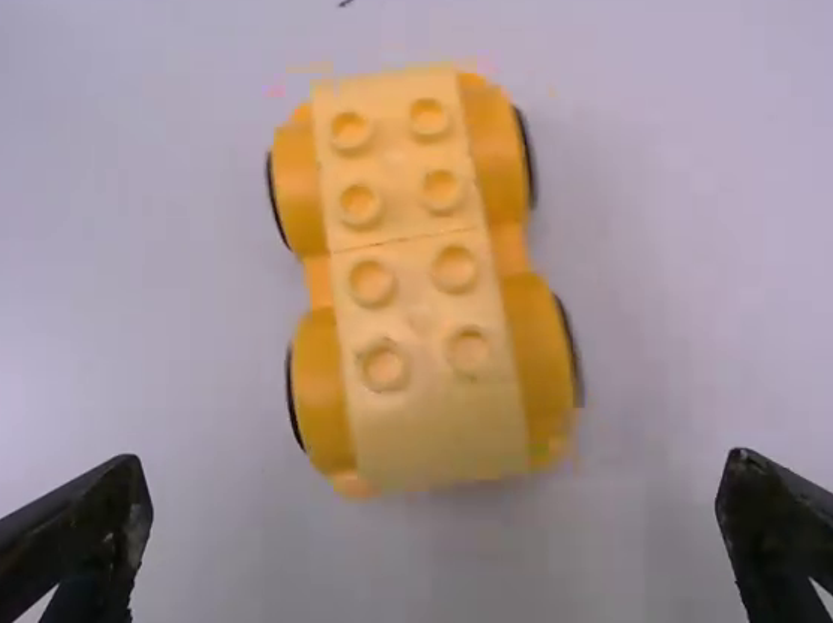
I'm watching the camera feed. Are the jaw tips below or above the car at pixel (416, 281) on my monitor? The jaw tips appear below the car at pixel (416, 281) in the shot.
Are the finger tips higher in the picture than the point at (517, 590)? Yes.
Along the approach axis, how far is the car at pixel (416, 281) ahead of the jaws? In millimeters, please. 29 mm in the pointing direction.
